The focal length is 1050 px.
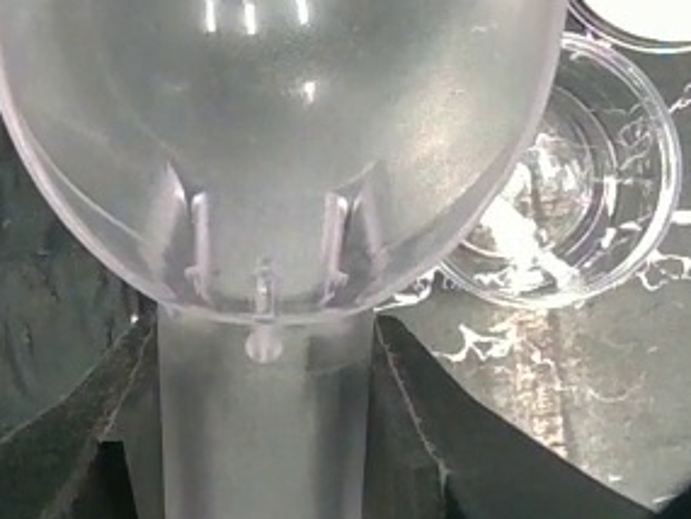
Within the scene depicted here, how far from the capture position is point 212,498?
4.81 inches

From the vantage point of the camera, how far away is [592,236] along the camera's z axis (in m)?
0.373

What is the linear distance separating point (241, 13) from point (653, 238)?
0.961 ft

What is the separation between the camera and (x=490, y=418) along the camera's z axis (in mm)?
103

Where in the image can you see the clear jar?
(573, 185)

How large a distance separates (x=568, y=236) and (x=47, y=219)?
184 mm

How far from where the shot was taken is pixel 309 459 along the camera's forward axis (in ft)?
0.403

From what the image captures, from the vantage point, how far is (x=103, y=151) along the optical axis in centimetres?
10.9

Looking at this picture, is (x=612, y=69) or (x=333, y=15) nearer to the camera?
(x=333, y=15)

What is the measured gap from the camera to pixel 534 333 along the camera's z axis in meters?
0.372

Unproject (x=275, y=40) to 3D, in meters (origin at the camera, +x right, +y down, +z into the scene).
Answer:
(-0.007, -0.022, 0.105)

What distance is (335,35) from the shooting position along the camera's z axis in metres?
0.105

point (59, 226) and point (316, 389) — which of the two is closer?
point (316, 389)

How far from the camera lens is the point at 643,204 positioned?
37.4 cm

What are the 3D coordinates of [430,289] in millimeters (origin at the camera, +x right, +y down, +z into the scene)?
(29, 10, 372)

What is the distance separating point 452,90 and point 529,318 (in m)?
0.269

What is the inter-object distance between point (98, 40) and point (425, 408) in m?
0.049
